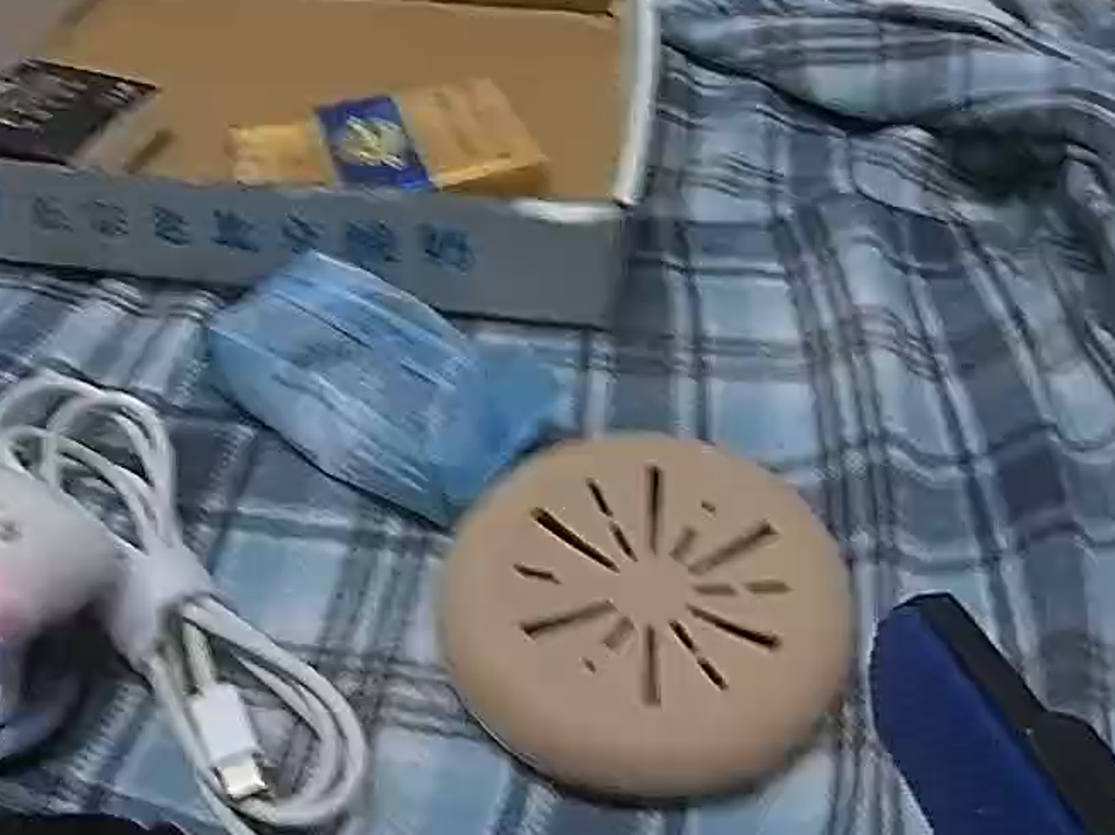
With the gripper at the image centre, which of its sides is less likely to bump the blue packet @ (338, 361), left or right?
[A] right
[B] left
[A] right
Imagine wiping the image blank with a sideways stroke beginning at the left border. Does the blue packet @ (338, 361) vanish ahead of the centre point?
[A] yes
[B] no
[A] yes
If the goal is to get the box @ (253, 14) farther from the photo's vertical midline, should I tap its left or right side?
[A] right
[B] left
[A] right
